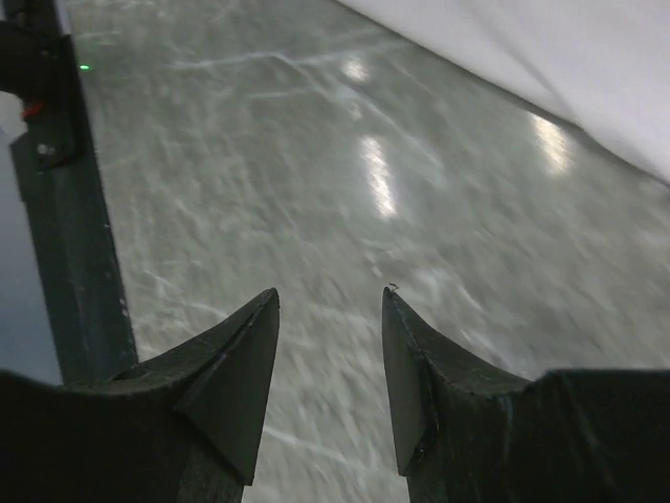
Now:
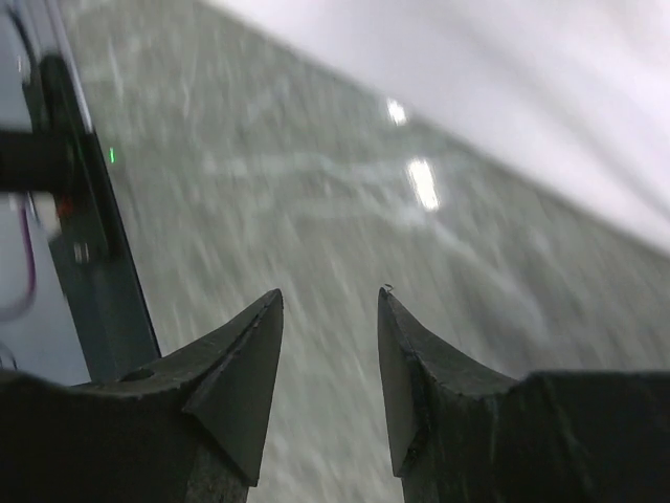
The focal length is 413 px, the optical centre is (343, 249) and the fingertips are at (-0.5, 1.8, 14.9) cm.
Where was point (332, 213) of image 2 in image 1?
[283, 95]
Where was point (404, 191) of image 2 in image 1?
[344, 73]
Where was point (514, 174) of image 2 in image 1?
[434, 50]
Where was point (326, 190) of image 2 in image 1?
[279, 77]
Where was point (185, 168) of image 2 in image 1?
[156, 67]
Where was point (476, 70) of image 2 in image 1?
out of view
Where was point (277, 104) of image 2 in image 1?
[243, 5]
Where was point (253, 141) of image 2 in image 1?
[220, 39]
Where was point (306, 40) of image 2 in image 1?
out of view
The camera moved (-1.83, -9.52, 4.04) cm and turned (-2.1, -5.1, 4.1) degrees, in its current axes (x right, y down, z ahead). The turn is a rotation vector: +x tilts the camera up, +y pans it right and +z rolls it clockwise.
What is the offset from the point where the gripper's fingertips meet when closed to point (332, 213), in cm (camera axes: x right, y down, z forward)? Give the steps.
Same point in image 1: (283, 95)
Lens distortion: small
Corrected for the turn = (283, 95) rotated by (2.1, 5.1, -4.1) degrees = (308, 83)
Disparity in y = 83 - 213 = -130 px
Pixels from centre = 83 - 249 = -166 px
Depth = (focal length · move down - pixels from centre · move ahead) / disparity = (413 · (-9.52) - (-166) · 4.04) / (-130) = (-3931.76 - (-670.64)) / (-130) = -3261.12 / (-130) = 25.1 cm
Right of the camera = (x - centre x) · depth / focal length = (332 - 343) · 25.1 / 413 = -0.7 cm
Down from the camera = (y - centre y) · depth / focal length = (213 - 249) · 25.1 / 413 = -2.2 cm
From the fingertips = (right, down, depth) - fingertips = (-0.7, -2.2, 25.1) - (-0.5, 1.8, 14.9) = (-0.2, -4.0, 10.2) cm
Between the fingers? no
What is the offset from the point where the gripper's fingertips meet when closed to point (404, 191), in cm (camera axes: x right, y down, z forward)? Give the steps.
Same point in image 1: (344, 73)
Lens distortion: small
Corrected for the turn = (344, 73) rotated by (2.1, 5.1, -4.1) degrees = (368, 53)
Disparity in y = 53 - 191 = -138 px
Pixels from centre = 53 - 249 = -196 px
Depth = (focal length · move down - pixels from centre · move ahead) / disparity = (413 · (-9.52) - (-196) · 4.04) / (-138) = (-3931.76 - (-791.84)) / (-138) = -3139.92 / (-138) = 22.8 cm
Right of the camera = (x - centre x) · depth / focal length = (404 - 343) · 22.8 / 413 = 3.4 cm
Down from the camera = (y - centre y) · depth / focal length = (191 - 249) · 22.8 / 413 = -3.2 cm
From the fingertips = (right, down, depth) - fingertips = (3.4, -3.2, 22.8) - (-0.5, 1.8, 14.9) = (3.9, -5.0, 7.9) cm
Between the fingers? no
